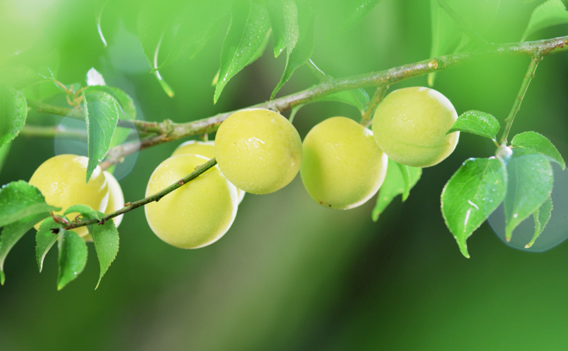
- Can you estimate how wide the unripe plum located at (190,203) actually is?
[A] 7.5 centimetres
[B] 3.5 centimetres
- [B]
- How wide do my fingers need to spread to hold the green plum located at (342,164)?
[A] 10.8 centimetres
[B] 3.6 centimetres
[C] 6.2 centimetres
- [B]
